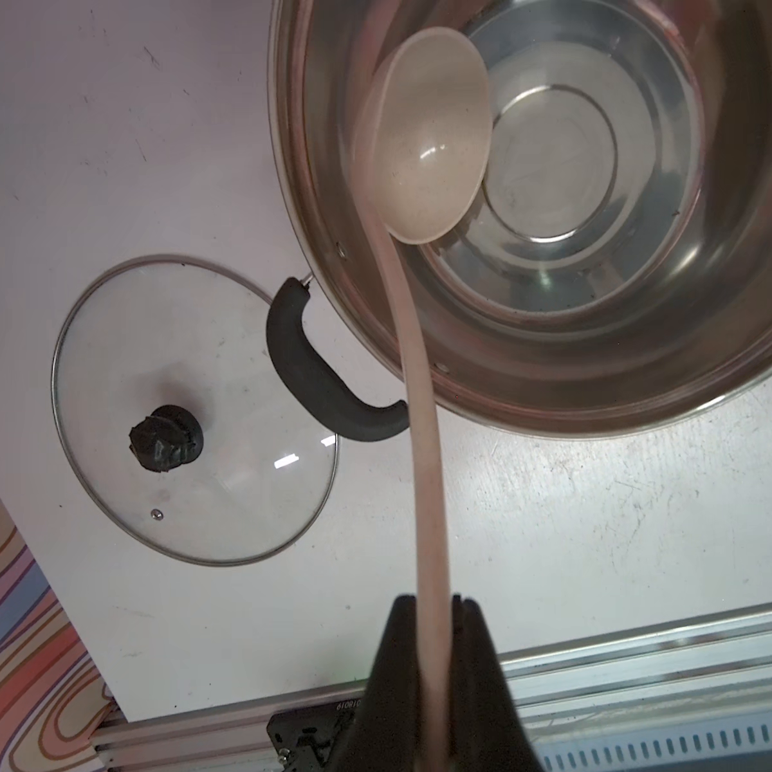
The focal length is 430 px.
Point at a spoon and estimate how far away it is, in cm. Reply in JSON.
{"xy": [431, 140], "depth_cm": 22.6}
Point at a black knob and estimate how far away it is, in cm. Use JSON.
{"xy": [166, 439], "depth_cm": 31.0}
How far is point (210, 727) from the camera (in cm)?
44.3
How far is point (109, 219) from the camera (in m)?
0.325
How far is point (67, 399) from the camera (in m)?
0.366
